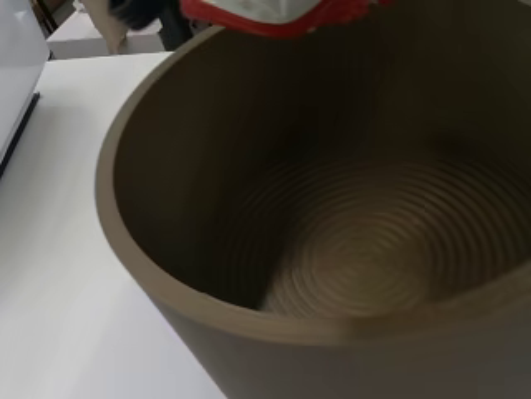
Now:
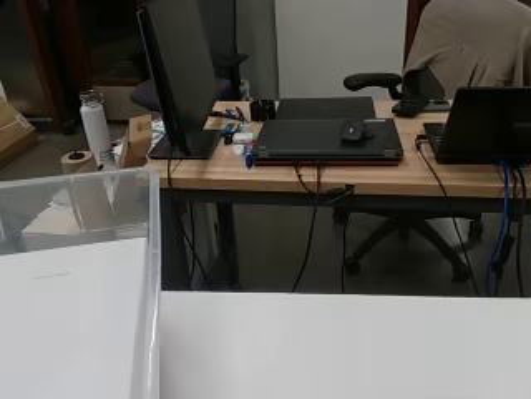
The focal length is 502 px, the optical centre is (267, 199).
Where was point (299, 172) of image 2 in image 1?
out of view
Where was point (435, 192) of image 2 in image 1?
out of view
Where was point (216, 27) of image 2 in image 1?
out of view
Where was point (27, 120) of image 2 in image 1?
out of view
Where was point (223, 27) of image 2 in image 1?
out of view
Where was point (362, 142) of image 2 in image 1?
out of view
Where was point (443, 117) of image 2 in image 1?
out of view
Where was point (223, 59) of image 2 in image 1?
out of view
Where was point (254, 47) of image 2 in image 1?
out of view
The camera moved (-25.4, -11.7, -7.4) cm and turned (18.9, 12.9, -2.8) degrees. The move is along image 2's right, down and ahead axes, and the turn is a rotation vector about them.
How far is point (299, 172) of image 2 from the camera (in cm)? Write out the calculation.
Match in image 1: out of view, so can't triangulate
Depth ≈ 119.8 cm
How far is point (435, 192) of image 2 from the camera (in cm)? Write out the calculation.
Match in image 1: out of view, so can't triangulate
Depth ≈ 112.5 cm
